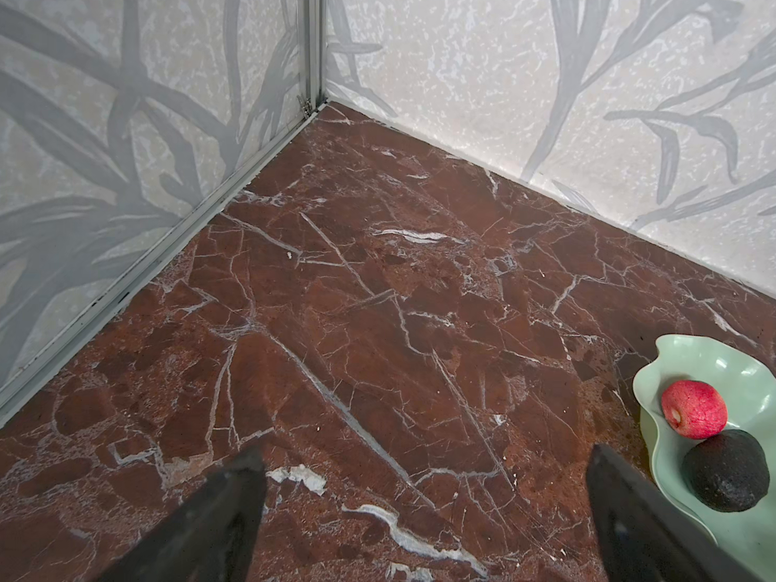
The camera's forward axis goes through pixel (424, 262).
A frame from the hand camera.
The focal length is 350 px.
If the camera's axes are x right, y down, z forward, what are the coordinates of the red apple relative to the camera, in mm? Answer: [274, 137, 358]
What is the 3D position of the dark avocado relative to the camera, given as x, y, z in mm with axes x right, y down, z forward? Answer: [276, 177, 327]
